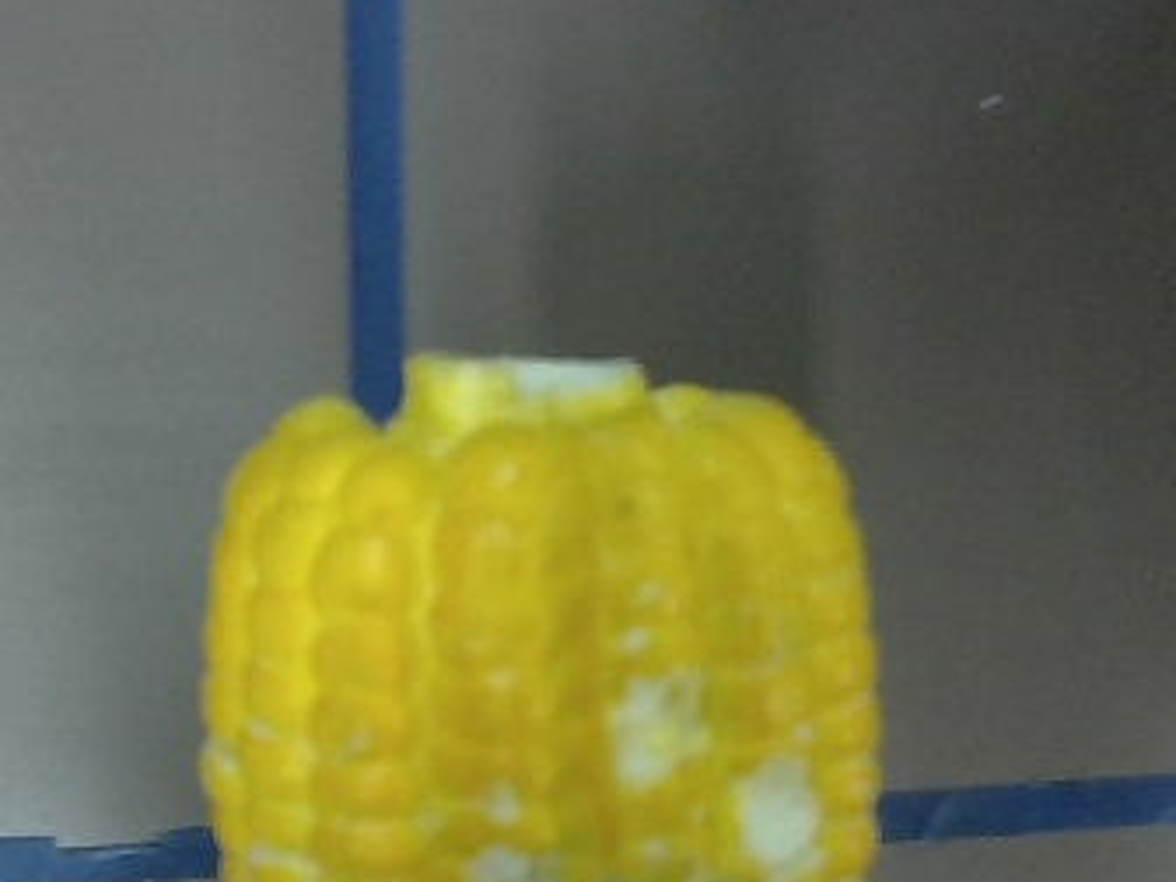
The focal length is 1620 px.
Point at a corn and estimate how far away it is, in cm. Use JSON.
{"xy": [544, 726], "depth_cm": 11.3}
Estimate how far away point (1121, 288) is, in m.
0.316
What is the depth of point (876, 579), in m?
0.324
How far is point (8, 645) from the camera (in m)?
0.318
